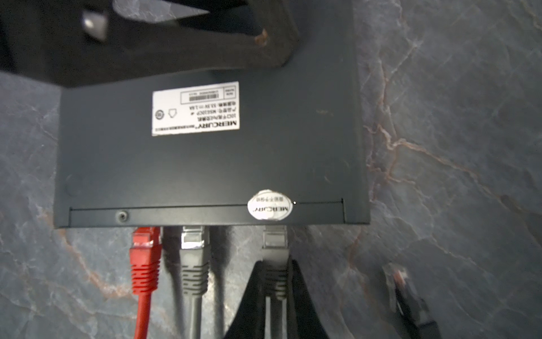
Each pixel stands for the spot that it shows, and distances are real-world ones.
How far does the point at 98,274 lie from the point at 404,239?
0.601ft

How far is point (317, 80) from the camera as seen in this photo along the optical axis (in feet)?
0.290

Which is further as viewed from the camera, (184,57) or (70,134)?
(70,134)

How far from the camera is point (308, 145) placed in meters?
0.087

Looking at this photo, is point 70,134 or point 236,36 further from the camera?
point 70,134

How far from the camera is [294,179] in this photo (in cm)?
8.6

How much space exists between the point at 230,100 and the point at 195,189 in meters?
0.044

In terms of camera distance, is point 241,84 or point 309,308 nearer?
point 309,308

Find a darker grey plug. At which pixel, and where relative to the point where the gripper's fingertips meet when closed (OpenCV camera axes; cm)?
(274,243), offset (0.1, -1.3, -0.1)

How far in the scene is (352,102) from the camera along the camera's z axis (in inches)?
3.35

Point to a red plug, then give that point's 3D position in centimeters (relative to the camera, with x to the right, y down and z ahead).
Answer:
(144, 264), at (-6.7, 4.9, 9.9)

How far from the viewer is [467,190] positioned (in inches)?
3.76

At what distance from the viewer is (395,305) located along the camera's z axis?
0.096m

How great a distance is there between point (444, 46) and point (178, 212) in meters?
0.161

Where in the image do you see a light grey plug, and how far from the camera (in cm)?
(193,264), 9.6 cm

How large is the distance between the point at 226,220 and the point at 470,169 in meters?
0.123

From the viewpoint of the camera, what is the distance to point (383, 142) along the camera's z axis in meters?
0.103

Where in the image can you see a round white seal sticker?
(270, 204)

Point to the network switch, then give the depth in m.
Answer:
(205, 164), 0.092 m

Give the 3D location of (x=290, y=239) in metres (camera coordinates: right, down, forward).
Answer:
(0.009, 0.040, 0.106)

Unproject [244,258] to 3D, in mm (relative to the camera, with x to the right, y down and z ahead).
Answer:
(-17, 51, 109)

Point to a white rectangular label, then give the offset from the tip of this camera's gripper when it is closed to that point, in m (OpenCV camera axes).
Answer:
[195,108], offset (-0.038, -0.076, 0.001)

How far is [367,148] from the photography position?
0.342ft
